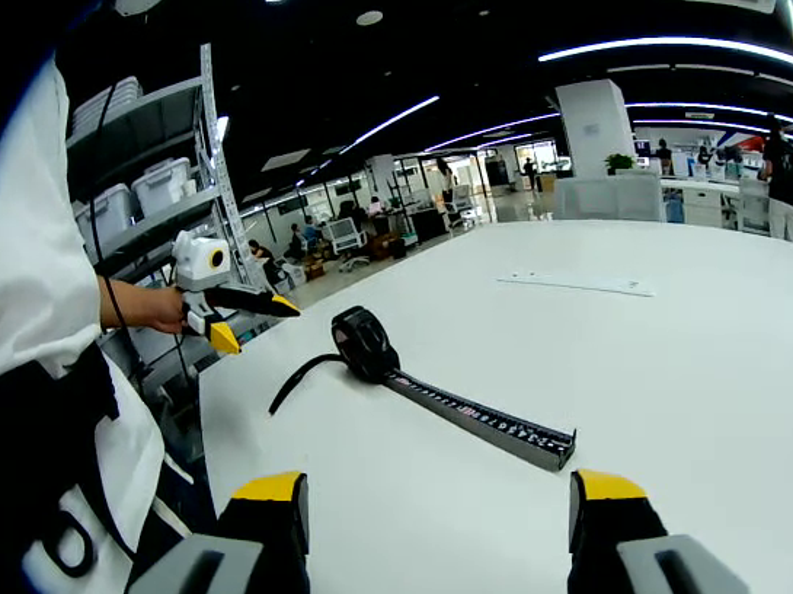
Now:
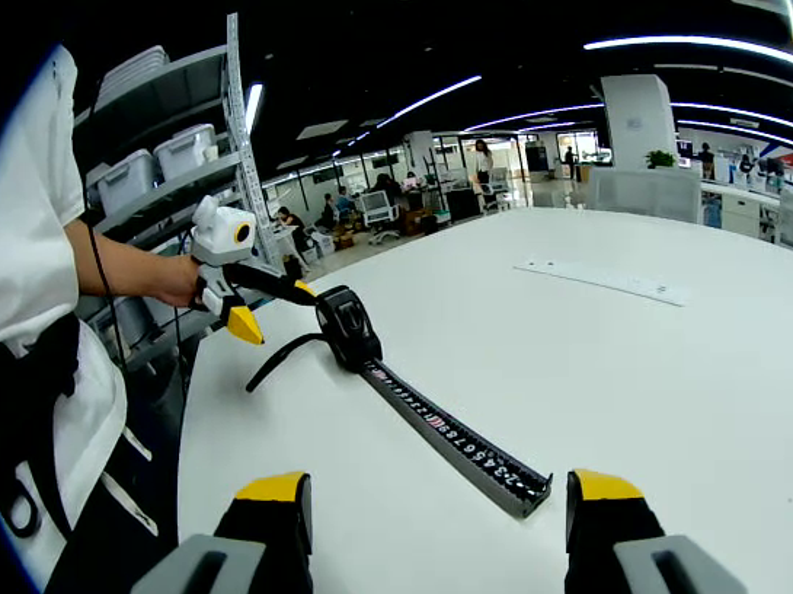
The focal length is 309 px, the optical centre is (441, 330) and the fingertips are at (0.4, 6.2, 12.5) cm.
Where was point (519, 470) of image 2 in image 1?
[547, 434]
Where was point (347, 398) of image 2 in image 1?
[373, 406]
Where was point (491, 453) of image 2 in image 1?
[521, 426]
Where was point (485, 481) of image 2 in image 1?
[523, 448]
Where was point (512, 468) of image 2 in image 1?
[542, 433]
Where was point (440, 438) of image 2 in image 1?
[476, 423]
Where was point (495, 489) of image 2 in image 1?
[532, 453]
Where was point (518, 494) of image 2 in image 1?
[552, 450]
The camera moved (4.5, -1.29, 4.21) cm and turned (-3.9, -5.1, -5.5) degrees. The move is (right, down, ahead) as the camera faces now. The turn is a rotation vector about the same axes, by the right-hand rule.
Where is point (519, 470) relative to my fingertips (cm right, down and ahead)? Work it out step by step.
In image 1: (547, 434)
Lens distortion: too large to triangulate
Depth ~ 17.0 cm
Right of the camera ~ 4.8 cm
Down from the camera ~ 8.6 cm
Offset = (right, down, depth) - fingertips = (4.8, 8.6, 17.0) - (0.4, 6.2, 12.5) = (4.4, 2.4, 4.5) cm
If I closed now, would that point be between the fingertips? no
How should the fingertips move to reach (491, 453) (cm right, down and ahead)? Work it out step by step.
In image 1: (521, 426)
Lens distortion: small
Without the rotation = (521, 426) rotated by (3.9, 5.1, 5.5) degrees = (540, 414)
Shift in x = 540 - 491 = 49 px
Pixels from centre = 540 - 441 = 99 px
Depth = (focal length * move right - pixels from centre * move ahead) / shift = (309 * 4.5 - 99 * 4.21) / 49 = (1390.5 - 416.79) / 49 = 973.71 / 49 = 19.9 cm
Right of the camera ~ 3.5 cm
Down from the camera ~ 8.5 cm
Offset = (right, down, depth) - fingertips = (3.5, 8.5, 19.9) - (0.4, 6.2, 12.5) = (3.1, 2.3, 7.4) cm
If I closed now, would that point be between the fingertips? no
